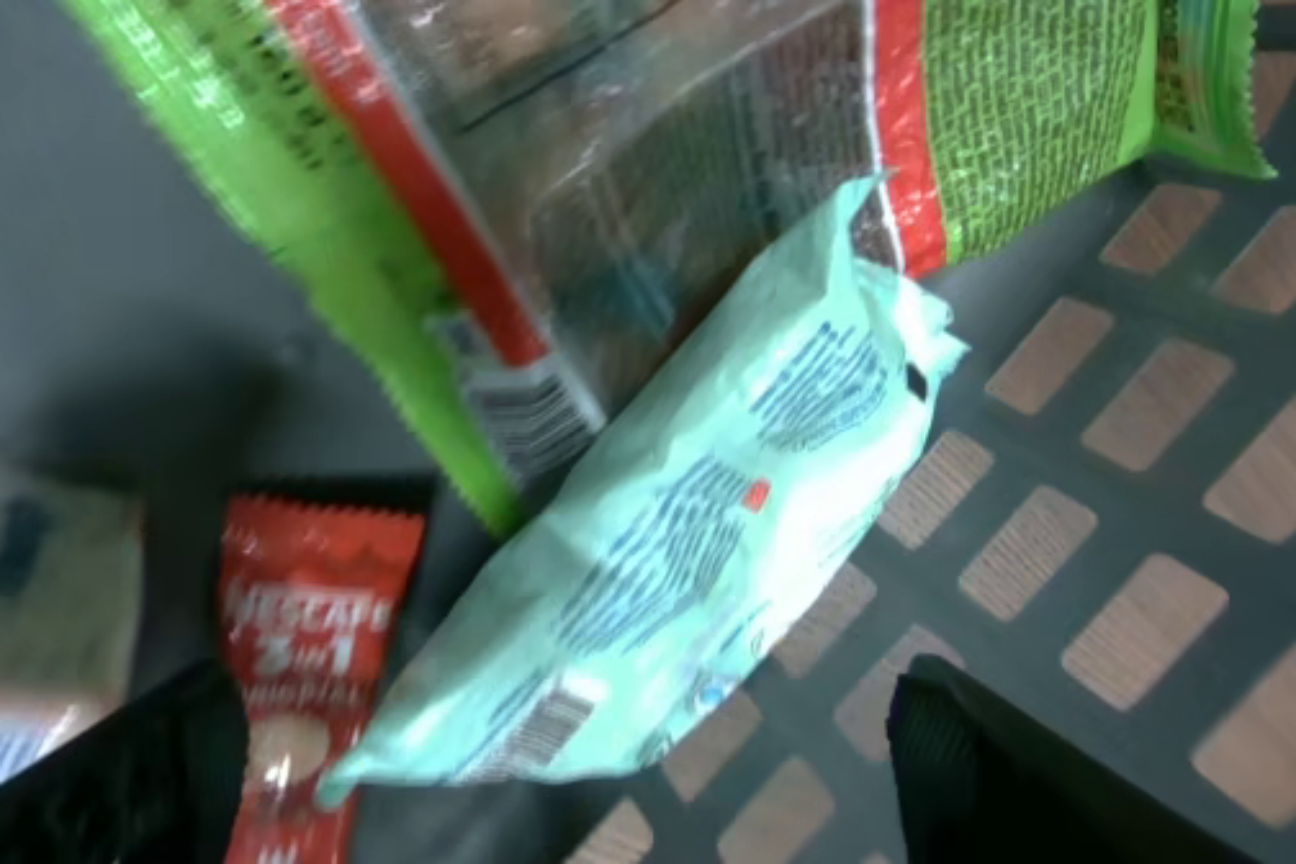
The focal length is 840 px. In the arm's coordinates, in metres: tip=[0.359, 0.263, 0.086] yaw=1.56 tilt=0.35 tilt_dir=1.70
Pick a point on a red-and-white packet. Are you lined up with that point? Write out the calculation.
Red-and-white packet: at (317, 559)
Going straight down, the gripper lands at: (448, 457)
Gap right in the image ≈ -0.025 m
Gap up in the image ≈ -0.017 m
Image right, in the arm's axes = (cos(yaw), sin(yaw)) = (cos(1.56), sin(1.56)) = (0.011, 1.000)
Image up, in the arm's axes = (-sin(yaw), cos(yaw)) = (-1.000, 0.011)
Move = gap right × image right + gap up × image up = -0.025 × (0.011, 1.000) + (-0.017) × (-1.000, 0.011) = (0.017, -0.025) m
New position = tip + move = (0.359, 0.263) + (0.017, -0.025) = (0.376, 0.238) m
Distance to move = √(0.017² + (-0.025)²) = 0.030 m
Lined up (within 0.02 m)? 0.030 ≥ 0.02, so no
